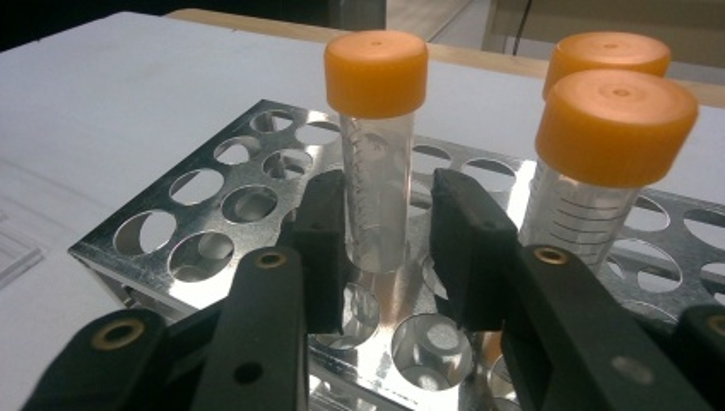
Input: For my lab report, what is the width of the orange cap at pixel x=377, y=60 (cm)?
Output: 1.8 centimeters
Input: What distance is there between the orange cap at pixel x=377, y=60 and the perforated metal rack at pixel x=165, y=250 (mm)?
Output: 86 millimeters
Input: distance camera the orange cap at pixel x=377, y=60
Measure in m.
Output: 0.062 meters
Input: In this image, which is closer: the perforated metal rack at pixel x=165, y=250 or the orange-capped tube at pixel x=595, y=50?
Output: the orange-capped tube
